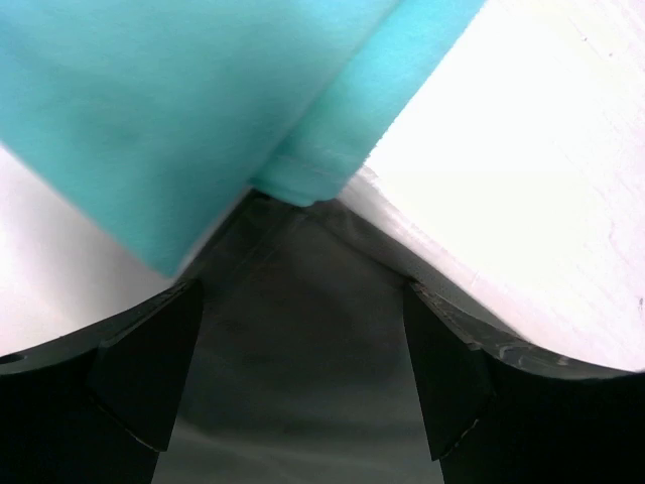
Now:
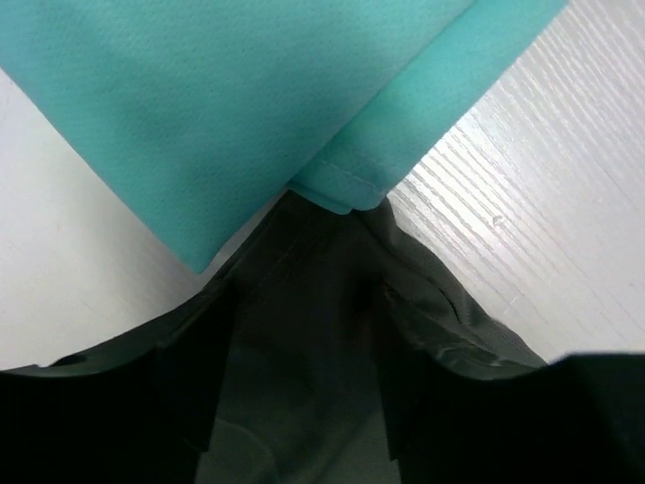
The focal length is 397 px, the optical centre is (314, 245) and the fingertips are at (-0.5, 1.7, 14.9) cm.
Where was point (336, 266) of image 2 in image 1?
[309, 258]
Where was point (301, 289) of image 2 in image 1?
[278, 284]
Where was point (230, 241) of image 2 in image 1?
[196, 242]
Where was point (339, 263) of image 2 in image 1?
[312, 255]
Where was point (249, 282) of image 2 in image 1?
[217, 281]
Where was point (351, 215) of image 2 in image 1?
[314, 206]
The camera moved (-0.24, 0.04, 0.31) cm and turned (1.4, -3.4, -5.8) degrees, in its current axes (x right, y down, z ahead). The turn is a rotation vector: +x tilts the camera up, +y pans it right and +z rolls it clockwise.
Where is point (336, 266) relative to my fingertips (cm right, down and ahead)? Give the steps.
Same point in image 1: (309, 258)
Lens distortion: small
Without the rotation = (309, 258) rotated by (-1.4, 3.4, 5.8) degrees = (331, 268)
Disparity in x = 331 - 336 = -5 px, too small to triangulate
Estimated depth ≈ 14.4 cm
Right of the camera = (x - centre x) × depth / focal length = (336 - 314) × 14.4 / 397 = 0.8 cm
Down from the camera = (y - centre y) × depth / focal length = (266 - 245) × 14.4 / 397 = 0.8 cm
From the fingertips = (right, down, depth) - fingertips = (0.8, 0.8, 14.4) - (-0.5, 1.7, 14.9) = (1.3, -0.9, -0.5) cm
Is that point where the fingertips would close? yes
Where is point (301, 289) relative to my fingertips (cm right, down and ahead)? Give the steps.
Same point in image 1: (278, 284)
Lens distortion: small
Without the rotation = (278, 284) rotated by (-1.4, 3.4, 5.8) degrees = (297, 291)
Disparity in x = 297 - 301 = -4 px, too small to triangulate
Estimated depth ≈ 14.8 cm
Right of the camera = (x - centre x) × depth / focal length = (301 - 314) × 14.8 / 397 = -0.5 cm
Down from the camera = (y - centre y) × depth / focal length = (289 - 245) × 14.8 / 397 = 1.6 cm
From the fingertips = (right, down, depth) - fingertips = (-0.5, 1.6, 14.8) - (-0.5, 1.7, 14.9) = (0.0, -0.1, -0.1) cm
Is that point where the fingertips would close? yes
